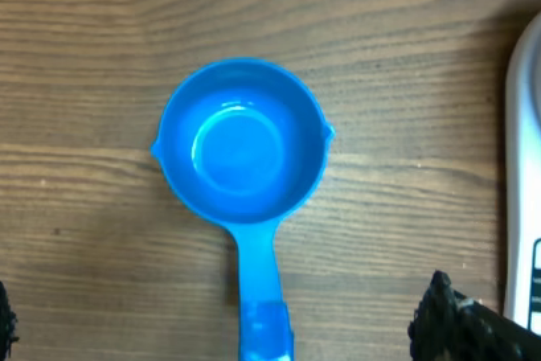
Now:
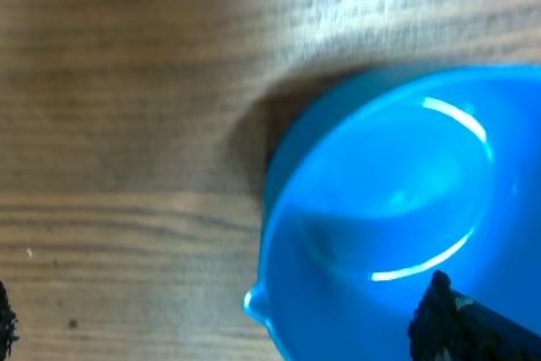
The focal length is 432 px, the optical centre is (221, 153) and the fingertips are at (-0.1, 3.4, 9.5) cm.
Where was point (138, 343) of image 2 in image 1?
[94, 246]
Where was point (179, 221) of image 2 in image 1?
[129, 166]
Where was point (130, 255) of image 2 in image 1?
[99, 186]
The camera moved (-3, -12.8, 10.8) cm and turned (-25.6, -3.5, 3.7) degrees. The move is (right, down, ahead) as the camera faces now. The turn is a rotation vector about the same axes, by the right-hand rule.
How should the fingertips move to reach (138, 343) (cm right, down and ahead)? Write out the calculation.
Same point in image 1: (94, 246)
Lens distortion: small
Without the rotation = (94, 246) rotated by (25.6, 3.5, -3.7) degrees = (122, 57)
Disparity in y = 57 - 343 = -286 px
Pixels from centre = 57 - 153 = -96 px
Depth = (focal length * move down - pixels from centre * move ahead) / disparity = (432 * (-12.8) - (-96) * 10.8) / (-286) = (-5529.6 - (-1036.8)) / (-286) = -4492.8 / (-286) = 15.7 cm
Right of the camera = (x - centre x) * depth / focal length = (138 - 221) * 15.7 / 432 = -3.0 cm
Down from the camera = (y - centre y) * depth / focal length = (343 - 153) * 15.7 / 432 = 6.9 cm
Offset = (right, down, depth) - fingertips = (-3.0, 6.9, 15.7) - (-0.1, 3.4, 9.5) = (-2.9, 3.5, 6.2) cm
Between the fingers? no
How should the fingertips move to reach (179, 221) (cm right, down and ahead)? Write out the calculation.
Same point in image 1: (129, 166)
Lens distortion: small
Without the rotation = (129, 166) rotated by (25.6, 3.5, -3.7) degrees = (144, -31)
Disparity in y = -31 - 221 = -252 px
Pixels from centre = -31 - 153 = -184 px
Depth = (focal length * move down - pixels from centre * move ahead) / disparity = (432 * (-12.8) - (-184) * 10.8) / (-252) = (-5529.6 - (-1987.2)) / (-252) = -3542.4 / (-252) = 14.1 cm
Right of the camera = (x - centre x) * depth / focal length = (179 - 221) * 14.1 / 432 = -1.4 cm
Down from the camera = (y - centre y) * depth / focal length = (221 - 153) * 14.1 / 432 = 2.2 cm
Offset = (right, down, depth) - fingertips = (-1.4, 2.2, 14.1) - (-0.1, 3.4, 9.5) = (-1.3, -1.2, 4.6) cm
Between the fingers? no
